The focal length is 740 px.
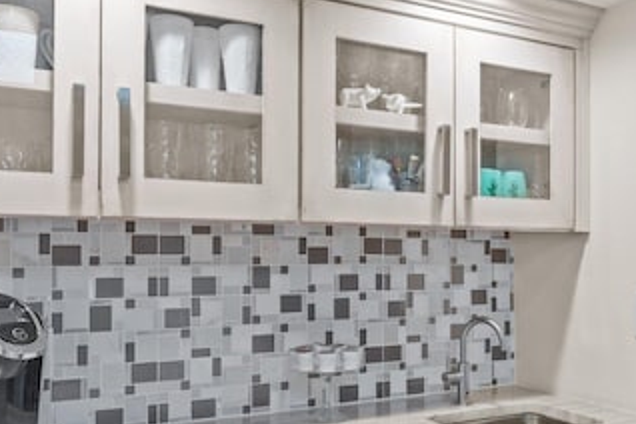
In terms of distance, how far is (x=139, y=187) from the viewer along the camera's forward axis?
1.57 meters

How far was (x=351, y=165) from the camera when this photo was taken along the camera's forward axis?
179cm

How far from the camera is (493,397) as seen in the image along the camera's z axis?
7.04ft

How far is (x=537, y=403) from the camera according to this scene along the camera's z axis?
6.66 feet

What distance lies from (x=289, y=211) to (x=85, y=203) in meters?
0.42

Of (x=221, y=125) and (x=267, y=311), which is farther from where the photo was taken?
(x=267, y=311)

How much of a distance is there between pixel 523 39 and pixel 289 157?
2.57 ft

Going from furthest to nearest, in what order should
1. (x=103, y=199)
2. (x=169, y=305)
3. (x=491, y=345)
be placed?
1. (x=491, y=345)
2. (x=169, y=305)
3. (x=103, y=199)

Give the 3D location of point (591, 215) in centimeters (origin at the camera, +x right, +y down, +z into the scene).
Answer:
(79, 1, 206)

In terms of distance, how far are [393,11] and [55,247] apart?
979 millimetres

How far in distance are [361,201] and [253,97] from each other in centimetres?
34

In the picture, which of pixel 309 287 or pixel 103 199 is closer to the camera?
pixel 103 199

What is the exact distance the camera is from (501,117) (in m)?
1.99

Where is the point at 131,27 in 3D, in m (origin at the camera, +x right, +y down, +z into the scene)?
(-0.37, -0.37, 1.59)

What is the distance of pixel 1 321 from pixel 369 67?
3.24 ft

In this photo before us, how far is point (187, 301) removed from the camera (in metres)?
1.91

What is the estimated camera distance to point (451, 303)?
2.23 m

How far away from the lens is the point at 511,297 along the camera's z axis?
2329 millimetres

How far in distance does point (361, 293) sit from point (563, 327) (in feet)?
2.06

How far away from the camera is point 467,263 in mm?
2259

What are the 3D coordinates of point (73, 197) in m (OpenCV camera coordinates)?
(-0.47, -0.03, 1.52)

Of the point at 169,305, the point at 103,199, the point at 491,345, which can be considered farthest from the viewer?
the point at 491,345

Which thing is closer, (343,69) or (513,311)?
(343,69)
